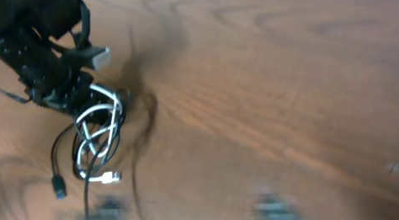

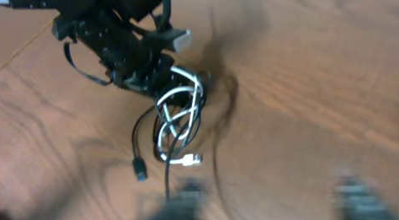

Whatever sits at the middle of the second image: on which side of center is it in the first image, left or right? left
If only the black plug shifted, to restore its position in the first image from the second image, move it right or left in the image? left
